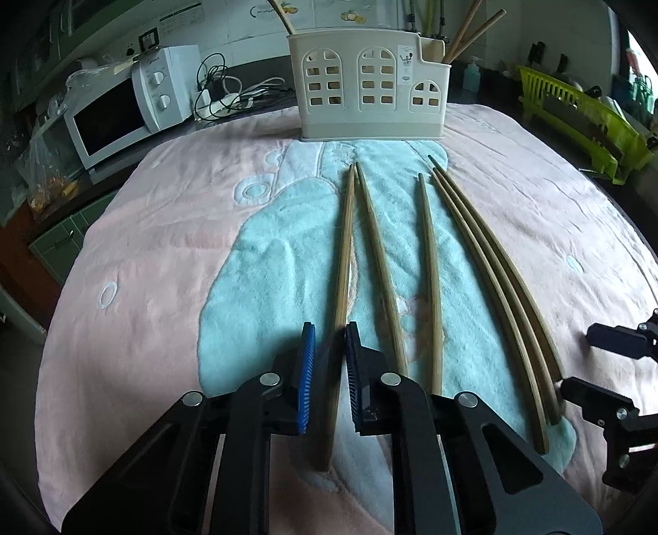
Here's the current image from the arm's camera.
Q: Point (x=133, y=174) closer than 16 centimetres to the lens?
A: No
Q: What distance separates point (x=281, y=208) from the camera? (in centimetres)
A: 20.0 centimetres
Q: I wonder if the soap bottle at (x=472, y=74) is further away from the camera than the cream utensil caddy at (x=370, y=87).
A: Yes
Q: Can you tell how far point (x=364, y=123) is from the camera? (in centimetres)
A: 27.2 centimetres
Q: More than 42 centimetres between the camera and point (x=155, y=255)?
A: No
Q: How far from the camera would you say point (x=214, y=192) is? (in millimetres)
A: 228 millimetres
